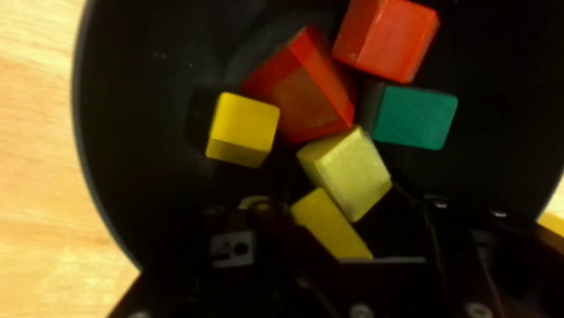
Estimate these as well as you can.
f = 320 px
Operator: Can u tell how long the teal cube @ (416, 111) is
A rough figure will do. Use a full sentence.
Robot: The real-world length of the teal cube @ (416, 111) comes to approximately 3 cm.
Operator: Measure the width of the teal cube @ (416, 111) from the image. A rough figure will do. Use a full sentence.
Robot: The breadth of the teal cube @ (416, 111) is about 2 cm.
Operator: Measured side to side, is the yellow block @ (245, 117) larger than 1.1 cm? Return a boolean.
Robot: True
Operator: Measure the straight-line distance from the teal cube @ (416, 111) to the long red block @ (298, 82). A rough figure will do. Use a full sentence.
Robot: The real-world distance between the teal cube @ (416, 111) and the long red block @ (298, 82) is approximately 4 cm.
